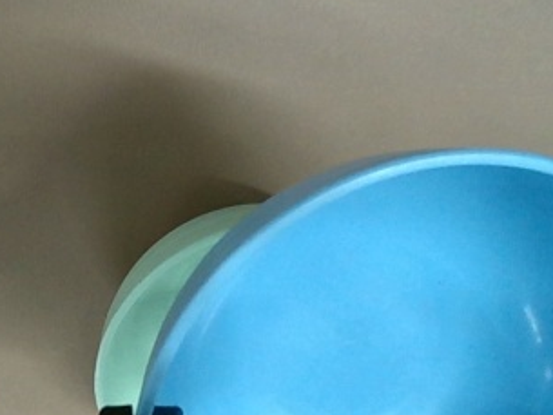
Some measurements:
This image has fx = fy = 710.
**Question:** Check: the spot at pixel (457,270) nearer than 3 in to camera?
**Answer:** no

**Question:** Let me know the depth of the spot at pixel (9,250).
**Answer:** 11.5 in

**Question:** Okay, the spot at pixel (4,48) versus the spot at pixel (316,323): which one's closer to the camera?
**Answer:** the spot at pixel (316,323)

